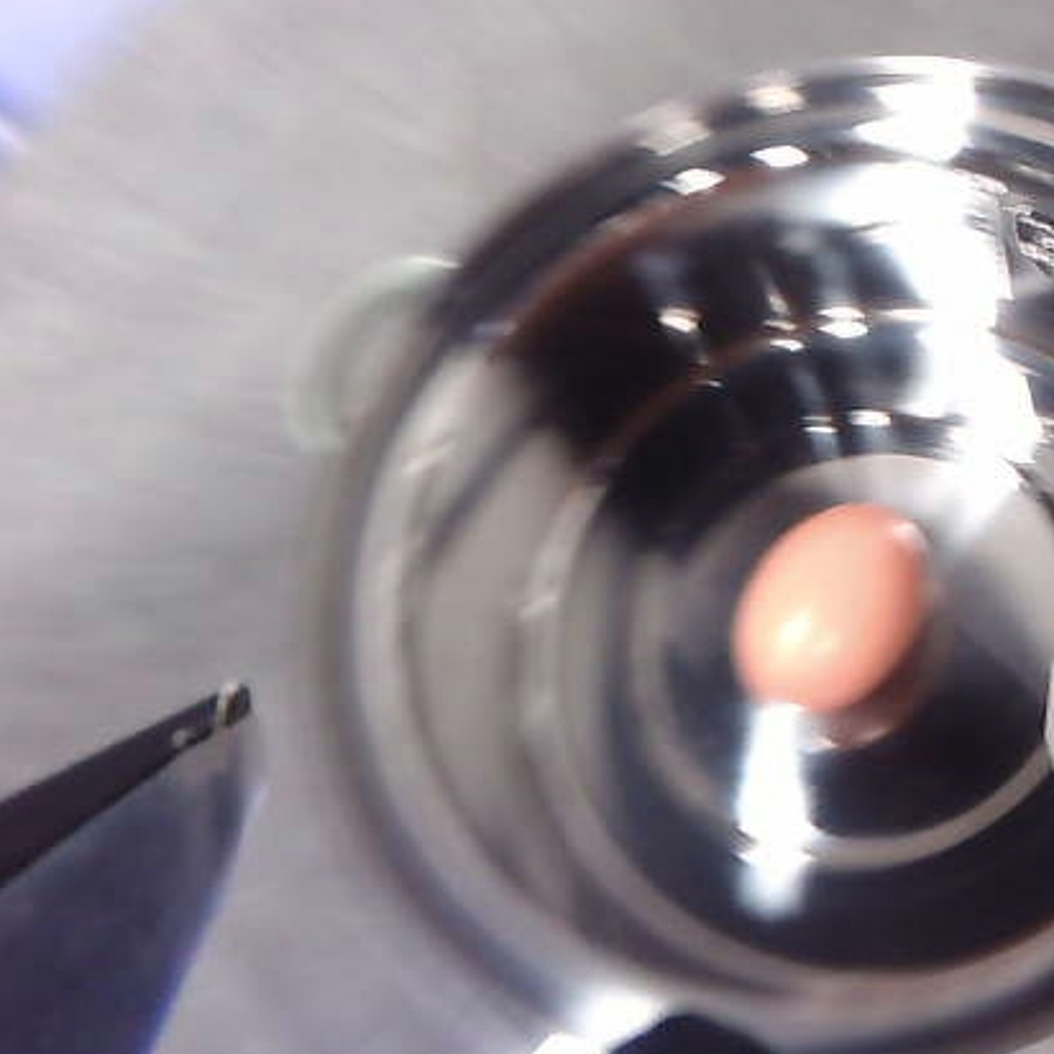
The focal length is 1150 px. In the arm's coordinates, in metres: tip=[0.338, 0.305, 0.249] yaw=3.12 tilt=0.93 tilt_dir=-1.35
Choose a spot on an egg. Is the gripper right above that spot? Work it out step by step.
Egg: at (827, 610)
Going straight down, the gripper lands at: (901, 983)
Gap right in the picture ≈ -0.001 m
Gap up in the picture ≈ 0.074 m
Picture right, in the arm's axes = (cos(yaw), sin(yaw)) = (cos(3.12), sin(3.12)) = (-1.000, 0.022)
Picture up, in the arm's axes = (-sin(yaw), cos(yaw)) = (-0.022, -1.000)
Move = gap right × picture right + gap up × picture up = -0.001 × (-1.000, 0.022) + 0.074 × (-0.022, -1.000) = (-0.001, -0.074) m
New position = tip + move = (0.338, 0.305) + (-0.001, -0.074) = (0.337, 0.231) m
Distance to move = √((-0.001)² + (-0.074)²) = 0.074 m
Lined up (within 0.02 m)? 0.074 ≥ 0.02, so no
